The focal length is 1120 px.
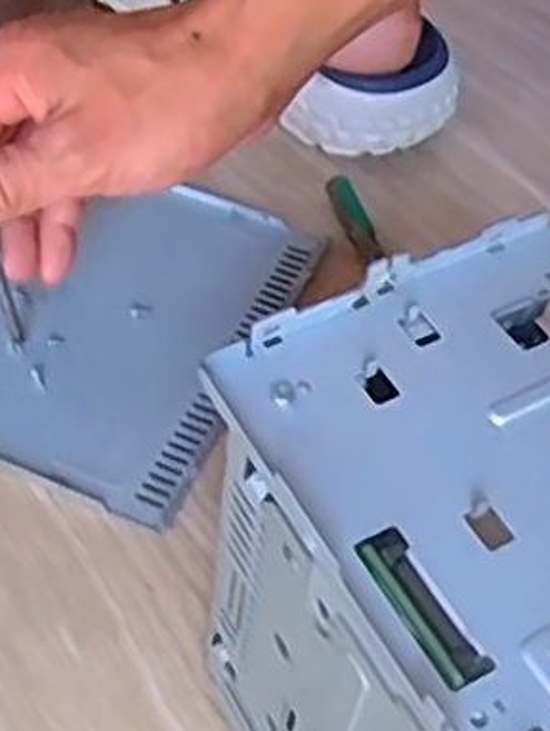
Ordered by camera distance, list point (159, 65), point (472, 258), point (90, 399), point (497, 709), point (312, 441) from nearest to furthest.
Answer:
point (497, 709) < point (312, 441) < point (472, 258) < point (159, 65) < point (90, 399)

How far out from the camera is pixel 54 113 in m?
0.371

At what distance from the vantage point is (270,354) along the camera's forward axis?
0.269m

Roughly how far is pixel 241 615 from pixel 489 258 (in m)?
0.118

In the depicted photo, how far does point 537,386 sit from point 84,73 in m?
0.184

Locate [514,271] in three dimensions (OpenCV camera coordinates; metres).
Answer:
(0.062, -0.025, 0.293)

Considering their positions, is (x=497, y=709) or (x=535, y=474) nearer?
(x=497, y=709)

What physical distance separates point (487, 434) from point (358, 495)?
3.6 cm

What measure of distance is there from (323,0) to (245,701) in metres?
0.222

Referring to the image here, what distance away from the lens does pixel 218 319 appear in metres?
0.496

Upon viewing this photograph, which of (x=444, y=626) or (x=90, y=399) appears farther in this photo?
(x=90, y=399)

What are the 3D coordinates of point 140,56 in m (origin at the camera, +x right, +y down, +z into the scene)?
(-0.045, -0.103, 0.364)

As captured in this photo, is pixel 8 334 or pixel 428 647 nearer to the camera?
pixel 428 647

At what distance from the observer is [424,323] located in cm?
27.9

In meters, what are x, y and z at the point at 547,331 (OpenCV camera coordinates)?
(0.068, -0.009, 0.284)

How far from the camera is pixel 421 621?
23.0 cm

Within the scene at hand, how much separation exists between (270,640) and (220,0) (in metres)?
0.206

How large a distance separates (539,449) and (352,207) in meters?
0.295

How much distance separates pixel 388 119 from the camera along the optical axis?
0.550m

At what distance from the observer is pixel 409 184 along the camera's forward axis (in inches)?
22.84

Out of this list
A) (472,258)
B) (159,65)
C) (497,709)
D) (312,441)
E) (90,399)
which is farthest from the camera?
(90,399)

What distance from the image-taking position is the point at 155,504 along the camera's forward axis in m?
0.431

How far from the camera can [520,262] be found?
0.967 ft
